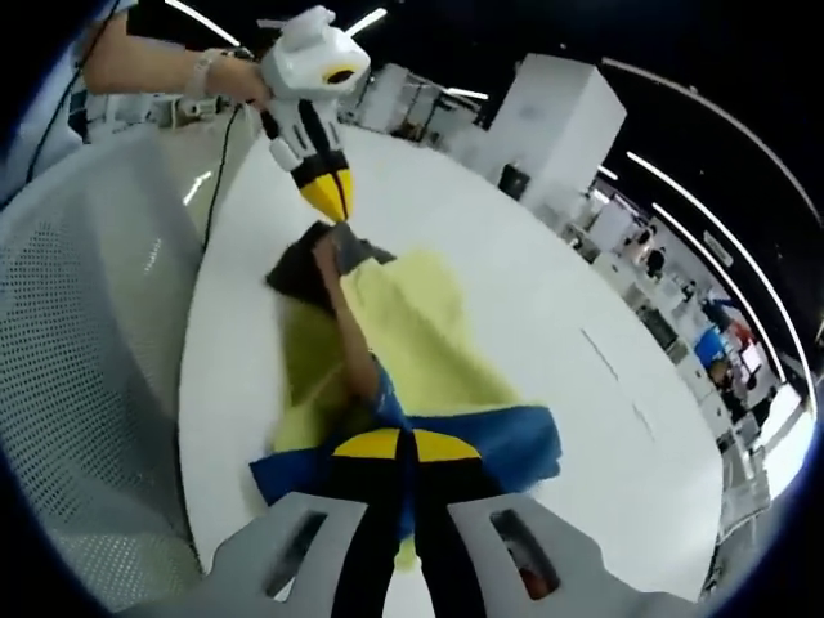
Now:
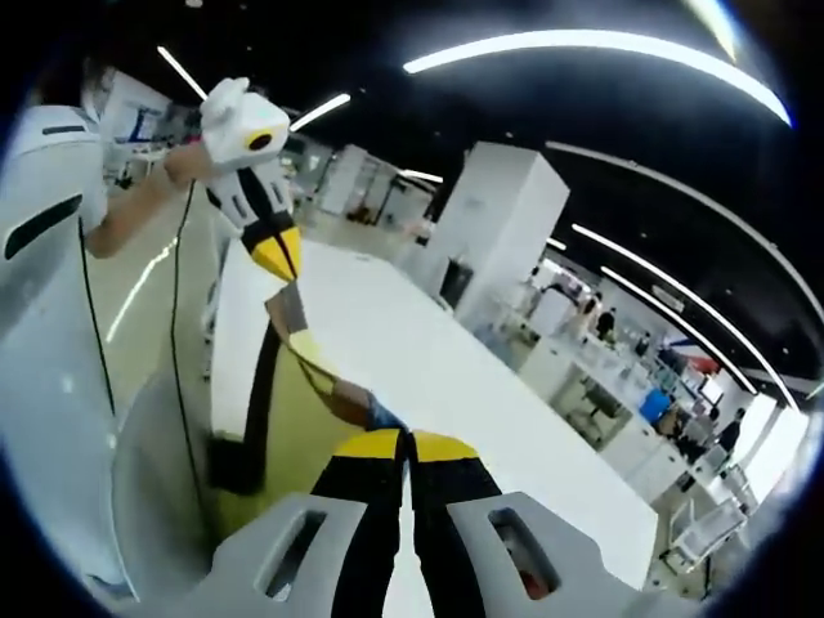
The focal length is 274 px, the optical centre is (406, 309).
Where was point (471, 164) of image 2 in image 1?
[523, 73]
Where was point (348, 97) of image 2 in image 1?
[384, 11]
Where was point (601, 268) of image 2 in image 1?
[653, 205]
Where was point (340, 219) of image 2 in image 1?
[384, 135]
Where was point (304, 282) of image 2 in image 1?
[353, 147]
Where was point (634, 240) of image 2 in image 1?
[690, 176]
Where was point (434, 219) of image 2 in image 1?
[485, 126]
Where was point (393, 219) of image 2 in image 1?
[438, 138]
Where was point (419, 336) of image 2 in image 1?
[488, 205]
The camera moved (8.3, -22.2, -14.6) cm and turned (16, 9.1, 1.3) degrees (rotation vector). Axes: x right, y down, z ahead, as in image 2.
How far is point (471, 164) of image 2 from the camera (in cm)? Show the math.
Match in image 1: (523, 73)
Lens distortion: too large to triangulate
Estimated depth: about 321.2 cm
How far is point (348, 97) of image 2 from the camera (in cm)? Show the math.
Match in image 1: (384, 11)
Lens distortion: too large to triangulate
Estimated depth: about 332.8 cm
